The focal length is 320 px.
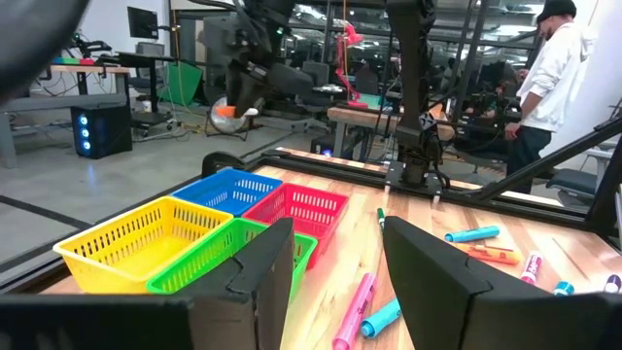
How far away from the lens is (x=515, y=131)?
1917mm

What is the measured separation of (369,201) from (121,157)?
326.9 cm

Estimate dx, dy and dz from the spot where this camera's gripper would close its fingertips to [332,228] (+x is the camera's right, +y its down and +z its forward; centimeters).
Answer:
(1.8, 5.2, 33.1)

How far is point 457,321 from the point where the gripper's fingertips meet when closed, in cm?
5.1

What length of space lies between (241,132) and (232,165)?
3.957m

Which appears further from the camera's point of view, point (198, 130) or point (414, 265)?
point (198, 130)

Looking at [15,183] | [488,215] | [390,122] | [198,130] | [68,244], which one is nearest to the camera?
[68,244]

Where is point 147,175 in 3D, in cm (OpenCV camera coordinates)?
(-150.1, -2.4, 283.8)

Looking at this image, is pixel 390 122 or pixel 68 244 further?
pixel 390 122

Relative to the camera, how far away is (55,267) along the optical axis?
1.123ft

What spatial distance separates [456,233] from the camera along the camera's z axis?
51.9 cm

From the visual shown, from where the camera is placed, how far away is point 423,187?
69.9cm

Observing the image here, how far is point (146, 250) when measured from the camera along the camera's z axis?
40.0 centimetres

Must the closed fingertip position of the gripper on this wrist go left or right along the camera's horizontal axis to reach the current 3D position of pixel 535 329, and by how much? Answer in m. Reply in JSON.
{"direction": "right", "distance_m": 0.022}

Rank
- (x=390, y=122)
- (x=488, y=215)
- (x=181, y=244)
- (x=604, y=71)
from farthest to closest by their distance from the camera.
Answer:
1. (x=604, y=71)
2. (x=390, y=122)
3. (x=488, y=215)
4. (x=181, y=244)

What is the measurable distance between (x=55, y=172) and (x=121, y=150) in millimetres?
723

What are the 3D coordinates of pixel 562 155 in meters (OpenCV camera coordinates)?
(0.479, -0.044, 0.598)

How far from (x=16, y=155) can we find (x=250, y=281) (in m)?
4.014

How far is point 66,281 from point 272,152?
21.95 inches

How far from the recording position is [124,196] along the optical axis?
94.40 inches

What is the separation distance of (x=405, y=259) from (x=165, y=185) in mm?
2886

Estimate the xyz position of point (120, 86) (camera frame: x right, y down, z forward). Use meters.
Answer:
(-2.109, -1.006, 3.411)

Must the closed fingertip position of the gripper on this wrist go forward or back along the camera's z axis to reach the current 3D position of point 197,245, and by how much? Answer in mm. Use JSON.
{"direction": "forward", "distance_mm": 221}

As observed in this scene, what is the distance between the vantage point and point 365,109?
6.997 feet

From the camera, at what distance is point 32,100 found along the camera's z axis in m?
2.713

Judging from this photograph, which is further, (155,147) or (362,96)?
(155,147)

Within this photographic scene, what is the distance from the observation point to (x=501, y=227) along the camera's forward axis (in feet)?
1.963
